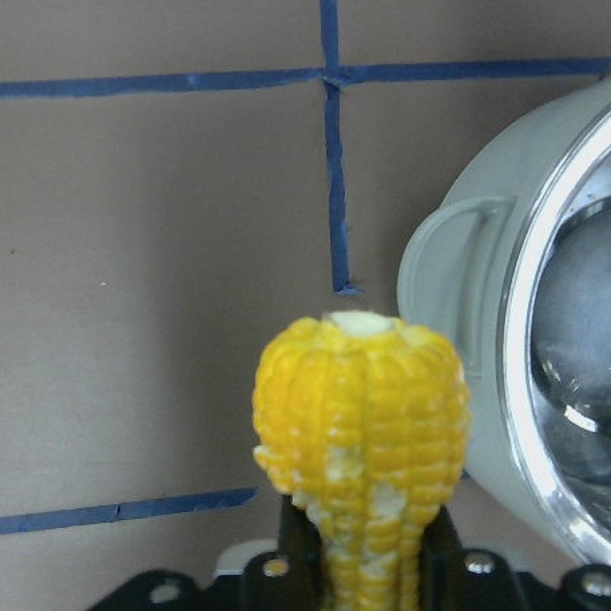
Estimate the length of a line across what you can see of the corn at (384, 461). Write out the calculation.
Actual size ≈ 4.8 cm
Opposite edges: (256, 461), (463, 461)
Size in pixels = 463 − 256 = 207 px
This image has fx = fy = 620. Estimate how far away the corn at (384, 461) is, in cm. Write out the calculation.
Distance = focal length × actual size ÷ size in pixels = 620 × 4.8 ÷ 207 = 14.4 cm
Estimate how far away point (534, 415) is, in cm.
24.5
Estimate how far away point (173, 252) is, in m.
0.352
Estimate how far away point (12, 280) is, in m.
0.343
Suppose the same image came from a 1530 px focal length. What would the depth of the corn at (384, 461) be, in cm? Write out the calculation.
Distance = focal length × actual size ÷ size in pixels = 1530 × 4.8 ÷ 207 = 35.5 cm
